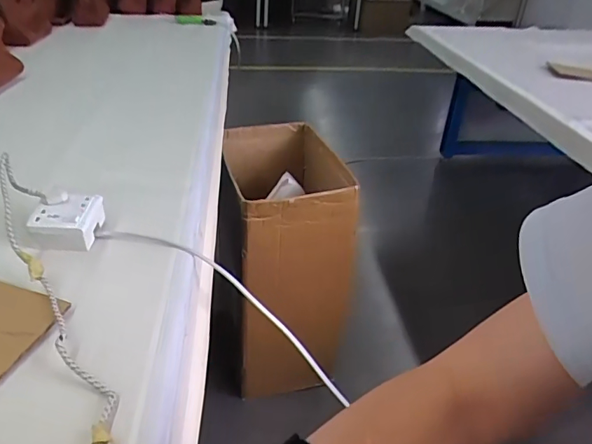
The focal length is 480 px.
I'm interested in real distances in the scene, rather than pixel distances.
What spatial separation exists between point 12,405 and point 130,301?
256mm

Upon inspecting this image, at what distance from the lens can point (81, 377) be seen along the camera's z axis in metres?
0.492

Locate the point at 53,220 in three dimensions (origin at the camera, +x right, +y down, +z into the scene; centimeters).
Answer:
(-35.0, -0.2, 67.3)

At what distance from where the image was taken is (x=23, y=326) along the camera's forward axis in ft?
1.798

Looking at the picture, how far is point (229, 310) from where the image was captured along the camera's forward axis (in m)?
1.421

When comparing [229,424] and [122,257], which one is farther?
[229,424]

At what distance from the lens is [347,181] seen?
1508 mm

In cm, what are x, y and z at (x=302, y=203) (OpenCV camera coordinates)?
(1.3, -4.3, 112.3)

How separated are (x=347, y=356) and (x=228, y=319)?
18.29 inches

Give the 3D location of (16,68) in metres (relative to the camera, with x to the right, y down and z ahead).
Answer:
(-0.857, -0.472, 1.421)

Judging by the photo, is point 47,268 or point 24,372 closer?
point 24,372

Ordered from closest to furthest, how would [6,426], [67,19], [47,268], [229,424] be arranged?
[6,426] < [47,268] < [229,424] < [67,19]

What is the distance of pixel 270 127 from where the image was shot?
1.392 m

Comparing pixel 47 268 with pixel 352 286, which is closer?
pixel 47 268

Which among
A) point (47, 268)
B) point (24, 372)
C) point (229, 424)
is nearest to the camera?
point (24, 372)

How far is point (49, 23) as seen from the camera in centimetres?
210.0

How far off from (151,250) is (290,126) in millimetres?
779

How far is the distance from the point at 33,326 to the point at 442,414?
477mm

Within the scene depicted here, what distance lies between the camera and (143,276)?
0.709 m

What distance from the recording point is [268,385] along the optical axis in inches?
59.35

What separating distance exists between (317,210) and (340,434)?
0.885 m

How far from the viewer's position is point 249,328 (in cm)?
131.0

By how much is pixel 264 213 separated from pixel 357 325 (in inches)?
25.84
